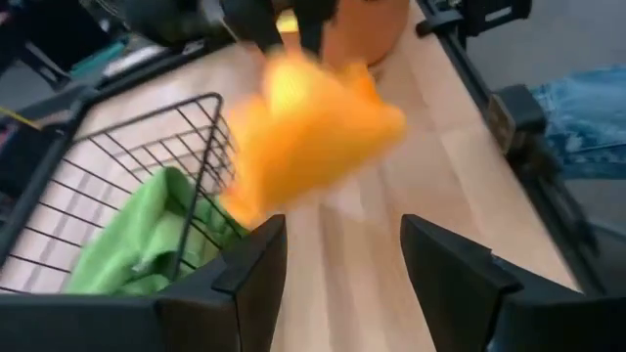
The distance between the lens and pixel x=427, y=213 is 11.9 inches.
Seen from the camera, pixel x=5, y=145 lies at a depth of 101.7 inches.
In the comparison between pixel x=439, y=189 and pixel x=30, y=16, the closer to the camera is pixel x=439, y=189.
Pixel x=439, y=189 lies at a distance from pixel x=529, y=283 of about 10.4 inches.
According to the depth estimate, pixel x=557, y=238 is 9.8 inches from the camera.
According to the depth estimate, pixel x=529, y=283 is 2.4 inches from the camera.
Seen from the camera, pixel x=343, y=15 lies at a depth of 14.8 inches.
